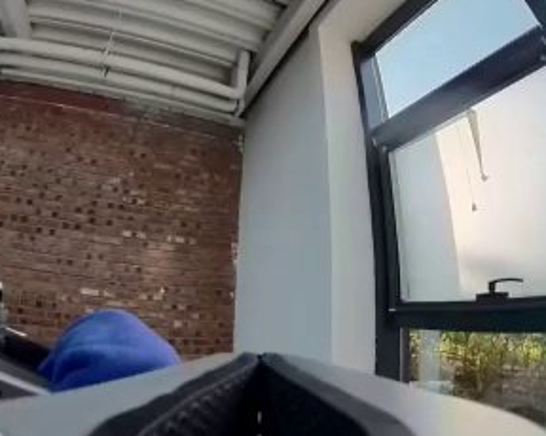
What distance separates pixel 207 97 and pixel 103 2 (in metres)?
0.973

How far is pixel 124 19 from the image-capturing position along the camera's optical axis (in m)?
1.631

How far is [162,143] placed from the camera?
208.3cm

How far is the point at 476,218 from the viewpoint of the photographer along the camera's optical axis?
921mm

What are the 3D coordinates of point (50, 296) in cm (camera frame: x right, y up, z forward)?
(-141.4, -50.3, 151.0)

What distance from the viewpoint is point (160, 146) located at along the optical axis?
6.786 feet

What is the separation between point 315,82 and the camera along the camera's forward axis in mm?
1441

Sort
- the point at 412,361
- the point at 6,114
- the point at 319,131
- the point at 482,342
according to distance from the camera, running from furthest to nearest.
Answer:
the point at 6,114 → the point at 319,131 → the point at 412,361 → the point at 482,342

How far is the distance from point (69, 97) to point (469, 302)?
106.54 inches

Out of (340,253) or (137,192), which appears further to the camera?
(137,192)

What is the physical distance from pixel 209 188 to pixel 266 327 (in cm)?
114.5

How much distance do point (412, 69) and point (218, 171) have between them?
5.078 ft

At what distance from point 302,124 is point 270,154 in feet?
1.296

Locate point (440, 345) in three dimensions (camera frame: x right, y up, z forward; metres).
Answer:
(0.681, -0.518, 1.014)

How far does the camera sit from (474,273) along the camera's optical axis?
89.7 centimetres

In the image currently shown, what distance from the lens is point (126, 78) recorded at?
1762 mm

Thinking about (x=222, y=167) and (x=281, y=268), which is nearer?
(x=281, y=268)

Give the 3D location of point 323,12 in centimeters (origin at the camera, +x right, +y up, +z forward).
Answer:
(29.6, 119.6, 144.4)

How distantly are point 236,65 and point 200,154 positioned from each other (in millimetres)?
766

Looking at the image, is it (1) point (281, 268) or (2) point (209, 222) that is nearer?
(1) point (281, 268)

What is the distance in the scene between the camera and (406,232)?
120.6 centimetres

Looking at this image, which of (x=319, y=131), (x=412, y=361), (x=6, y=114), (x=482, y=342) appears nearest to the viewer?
(x=482, y=342)

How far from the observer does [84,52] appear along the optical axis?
1.495 metres
